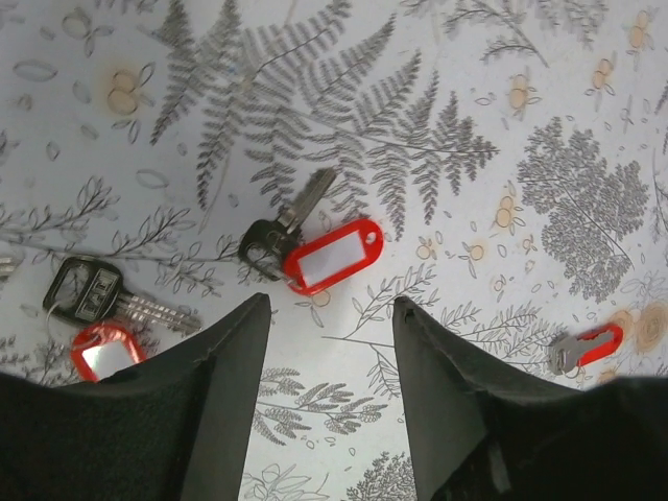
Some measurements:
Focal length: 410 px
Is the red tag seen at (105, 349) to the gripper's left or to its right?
Left
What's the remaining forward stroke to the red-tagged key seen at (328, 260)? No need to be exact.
0.03 m
